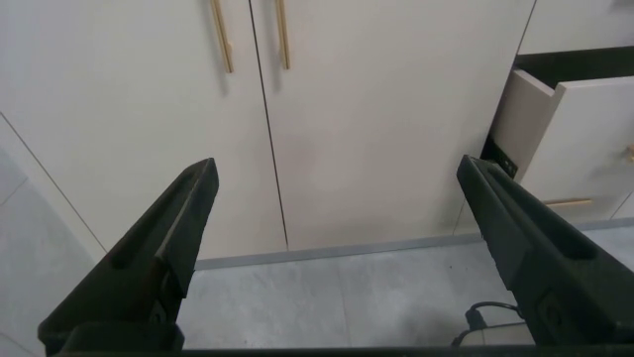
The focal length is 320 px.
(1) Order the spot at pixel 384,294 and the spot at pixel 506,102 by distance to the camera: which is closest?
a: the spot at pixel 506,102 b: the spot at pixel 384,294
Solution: a
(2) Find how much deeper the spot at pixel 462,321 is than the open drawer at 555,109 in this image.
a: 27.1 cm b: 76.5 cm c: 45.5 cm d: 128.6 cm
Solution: a
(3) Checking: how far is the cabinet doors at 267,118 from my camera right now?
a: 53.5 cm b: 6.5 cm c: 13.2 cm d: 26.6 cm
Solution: a
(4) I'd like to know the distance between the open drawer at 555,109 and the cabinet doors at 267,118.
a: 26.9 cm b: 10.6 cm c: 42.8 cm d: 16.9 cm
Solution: c
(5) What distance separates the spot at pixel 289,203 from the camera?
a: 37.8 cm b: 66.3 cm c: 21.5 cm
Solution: b
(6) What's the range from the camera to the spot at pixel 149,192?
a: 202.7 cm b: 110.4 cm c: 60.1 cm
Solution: c
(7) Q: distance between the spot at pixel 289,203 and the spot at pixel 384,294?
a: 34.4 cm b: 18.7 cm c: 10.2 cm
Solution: a
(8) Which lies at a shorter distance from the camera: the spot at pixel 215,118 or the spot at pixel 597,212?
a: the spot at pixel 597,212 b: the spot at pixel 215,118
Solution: b
